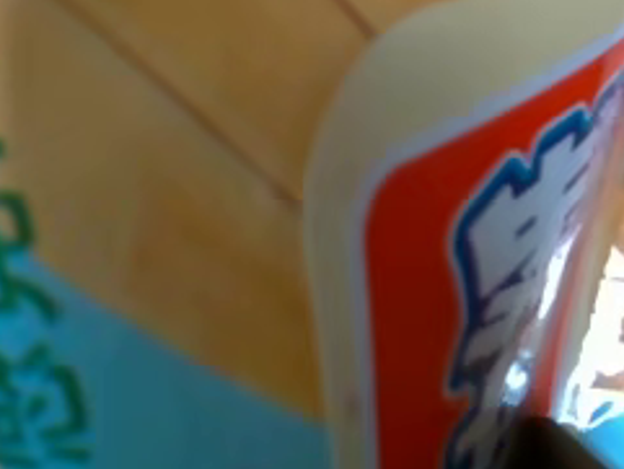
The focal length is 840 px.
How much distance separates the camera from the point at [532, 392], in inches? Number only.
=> 3.8
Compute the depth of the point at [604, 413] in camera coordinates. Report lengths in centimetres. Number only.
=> 10.9
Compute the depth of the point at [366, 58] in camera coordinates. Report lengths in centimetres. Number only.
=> 7.3
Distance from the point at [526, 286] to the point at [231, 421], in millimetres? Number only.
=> 34
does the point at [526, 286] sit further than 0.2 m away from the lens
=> no
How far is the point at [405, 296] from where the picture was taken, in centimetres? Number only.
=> 7.6
